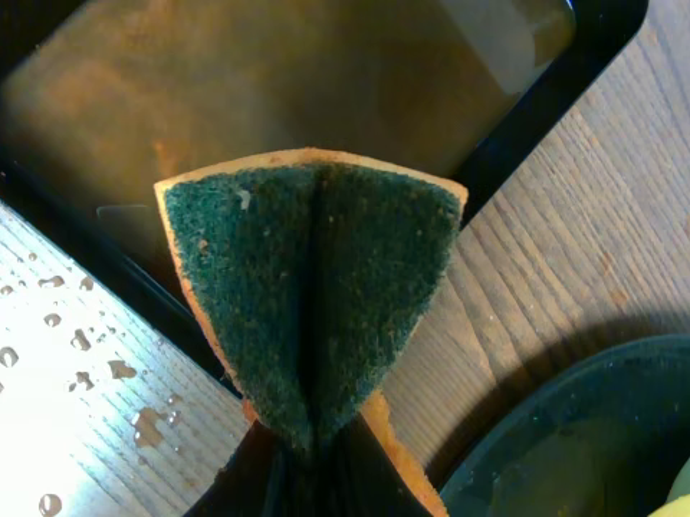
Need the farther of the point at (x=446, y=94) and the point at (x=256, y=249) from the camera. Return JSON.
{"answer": "point at (x=446, y=94)"}
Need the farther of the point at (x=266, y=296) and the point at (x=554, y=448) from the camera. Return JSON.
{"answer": "point at (x=554, y=448)"}
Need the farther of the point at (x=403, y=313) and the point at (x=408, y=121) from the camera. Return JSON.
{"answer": "point at (x=408, y=121)"}
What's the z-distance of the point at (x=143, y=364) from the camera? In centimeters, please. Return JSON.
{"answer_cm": 21.2}
